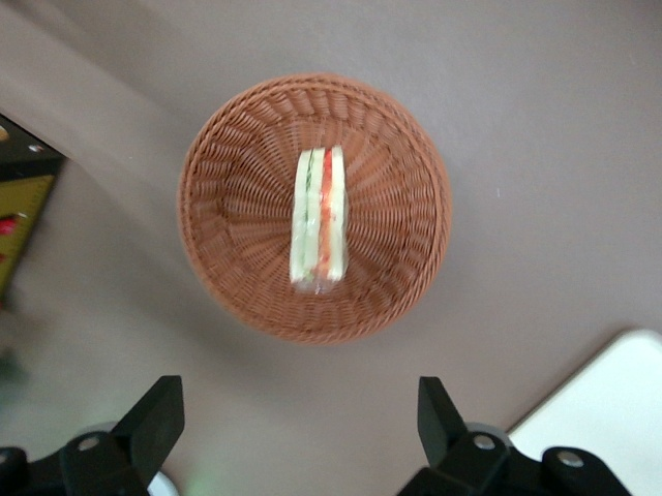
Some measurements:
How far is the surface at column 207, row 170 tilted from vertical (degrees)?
29°

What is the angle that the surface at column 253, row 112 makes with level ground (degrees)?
60°

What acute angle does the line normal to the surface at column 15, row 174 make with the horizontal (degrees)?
2°

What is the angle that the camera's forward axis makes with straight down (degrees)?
17°

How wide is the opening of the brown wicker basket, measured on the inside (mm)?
274 mm

